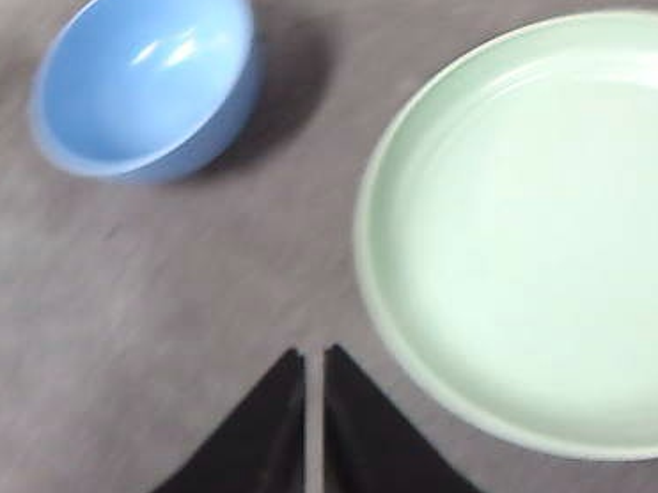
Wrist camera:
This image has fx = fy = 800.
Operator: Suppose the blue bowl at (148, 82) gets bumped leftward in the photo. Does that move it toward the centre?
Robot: no
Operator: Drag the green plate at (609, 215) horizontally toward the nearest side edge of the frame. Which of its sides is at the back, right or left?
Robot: left
